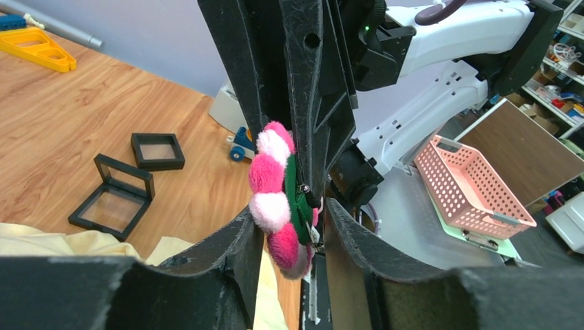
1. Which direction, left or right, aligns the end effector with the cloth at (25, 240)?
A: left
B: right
A
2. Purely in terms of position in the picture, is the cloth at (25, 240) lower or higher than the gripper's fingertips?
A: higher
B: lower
B
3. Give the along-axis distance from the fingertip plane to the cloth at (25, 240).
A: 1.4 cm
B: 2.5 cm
B
